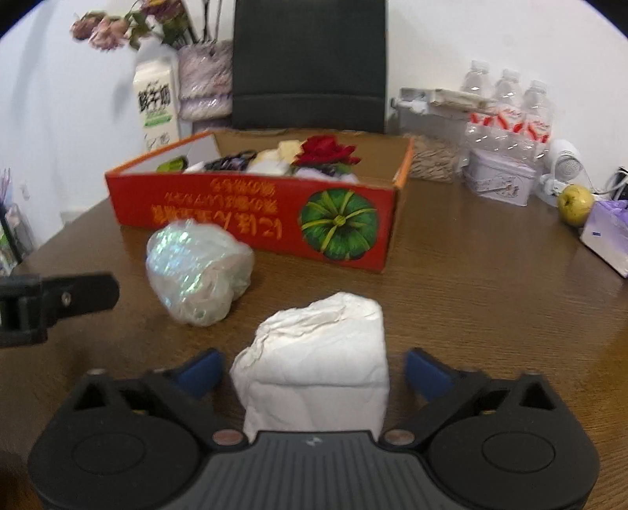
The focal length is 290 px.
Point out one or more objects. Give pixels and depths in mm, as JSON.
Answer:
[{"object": "bench", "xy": [471, 294], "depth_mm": 201}, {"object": "shiny bag", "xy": [198, 270], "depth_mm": 143}, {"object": "box", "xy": [255, 219], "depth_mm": 226}]

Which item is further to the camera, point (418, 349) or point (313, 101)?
point (313, 101)

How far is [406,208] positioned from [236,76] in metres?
0.348

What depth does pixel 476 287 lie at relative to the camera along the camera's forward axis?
20.8 cm

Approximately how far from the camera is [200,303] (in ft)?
0.504

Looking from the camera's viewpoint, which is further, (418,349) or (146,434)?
(418,349)

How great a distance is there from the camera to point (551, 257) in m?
0.248

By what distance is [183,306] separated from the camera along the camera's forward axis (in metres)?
0.148

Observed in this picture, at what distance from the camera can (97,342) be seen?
16.1cm

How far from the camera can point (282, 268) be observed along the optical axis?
0.738 feet

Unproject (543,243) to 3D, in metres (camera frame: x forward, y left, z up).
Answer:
(0.273, -0.278, 0.049)

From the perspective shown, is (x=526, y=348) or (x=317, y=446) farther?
(x=526, y=348)

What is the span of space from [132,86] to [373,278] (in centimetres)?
75.9

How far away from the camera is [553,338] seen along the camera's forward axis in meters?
0.161

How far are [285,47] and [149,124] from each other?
0.264 meters

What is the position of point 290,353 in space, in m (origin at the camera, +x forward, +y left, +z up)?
(0.129, 0.011, -0.032)

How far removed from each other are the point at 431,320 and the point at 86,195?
1091mm

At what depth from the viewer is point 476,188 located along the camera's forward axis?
371mm
